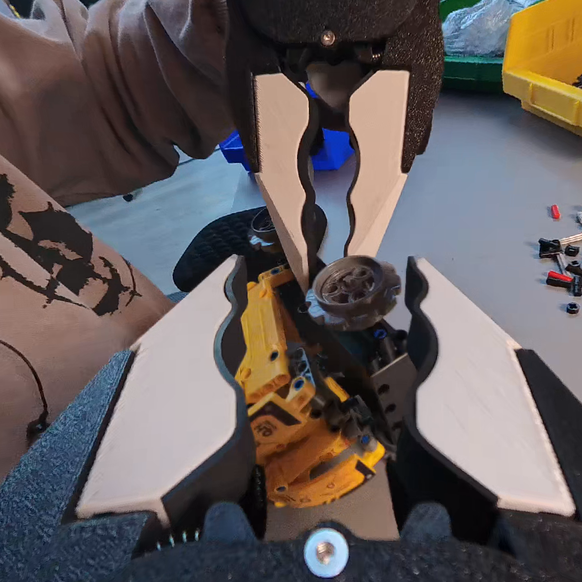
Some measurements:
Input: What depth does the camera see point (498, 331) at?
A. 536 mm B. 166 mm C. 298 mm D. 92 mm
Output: D
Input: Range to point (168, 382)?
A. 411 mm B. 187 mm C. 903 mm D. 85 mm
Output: D
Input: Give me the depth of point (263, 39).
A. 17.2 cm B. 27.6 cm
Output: A
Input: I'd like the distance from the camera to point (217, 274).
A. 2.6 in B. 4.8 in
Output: B
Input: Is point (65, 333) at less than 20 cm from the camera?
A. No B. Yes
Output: A
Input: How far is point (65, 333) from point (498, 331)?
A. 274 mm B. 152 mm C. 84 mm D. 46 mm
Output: A
